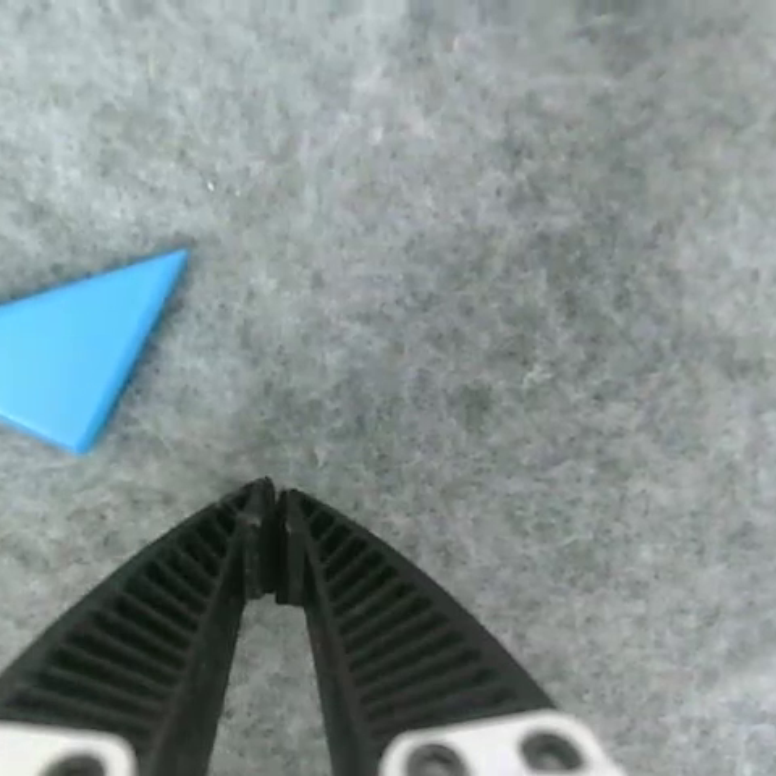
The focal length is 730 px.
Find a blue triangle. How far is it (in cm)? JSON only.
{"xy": [44, 346], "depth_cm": 10.6}
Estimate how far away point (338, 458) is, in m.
0.122
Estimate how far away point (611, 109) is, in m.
0.118
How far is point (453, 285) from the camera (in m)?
0.120
